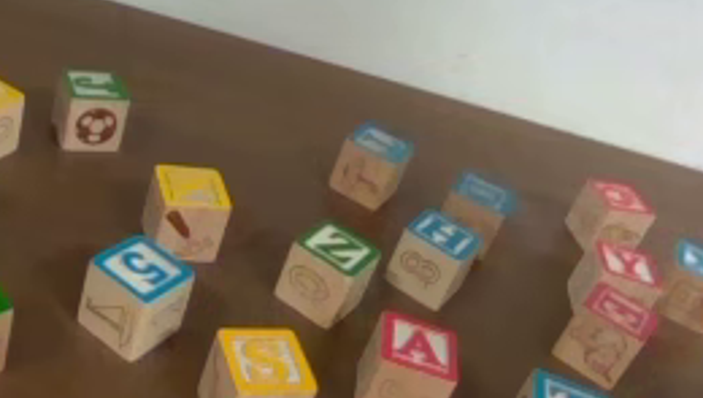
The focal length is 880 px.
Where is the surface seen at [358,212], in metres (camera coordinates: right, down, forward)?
(0.002, 0.007, 0.470)

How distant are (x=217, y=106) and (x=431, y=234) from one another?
169 mm

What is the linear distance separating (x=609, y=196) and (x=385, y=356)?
0.23 m

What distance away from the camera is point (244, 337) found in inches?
12.29

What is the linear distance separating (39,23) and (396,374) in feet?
1.11

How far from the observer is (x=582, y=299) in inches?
17.78

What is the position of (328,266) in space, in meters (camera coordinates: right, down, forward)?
(-0.011, 0.028, 0.368)

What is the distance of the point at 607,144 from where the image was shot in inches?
25.87

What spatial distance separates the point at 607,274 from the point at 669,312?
0.07 metres

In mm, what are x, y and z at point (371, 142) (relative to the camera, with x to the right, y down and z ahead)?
(9, -30, 470)

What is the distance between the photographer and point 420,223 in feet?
1.37

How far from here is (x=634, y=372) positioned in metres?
0.43

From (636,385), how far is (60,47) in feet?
1.19

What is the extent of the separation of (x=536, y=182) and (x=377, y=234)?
151 mm

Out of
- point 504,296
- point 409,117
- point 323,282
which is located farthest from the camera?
point 409,117

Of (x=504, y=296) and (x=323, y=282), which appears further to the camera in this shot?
(x=504, y=296)

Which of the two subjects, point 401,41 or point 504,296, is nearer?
point 504,296

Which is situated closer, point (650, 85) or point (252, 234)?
point (252, 234)

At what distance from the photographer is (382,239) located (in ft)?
1.50

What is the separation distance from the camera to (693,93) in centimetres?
64.0

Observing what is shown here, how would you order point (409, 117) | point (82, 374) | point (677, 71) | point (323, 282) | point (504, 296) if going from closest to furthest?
1. point (82, 374)
2. point (323, 282)
3. point (504, 296)
4. point (409, 117)
5. point (677, 71)

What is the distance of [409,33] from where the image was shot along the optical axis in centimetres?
61.1

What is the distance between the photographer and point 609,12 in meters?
0.61
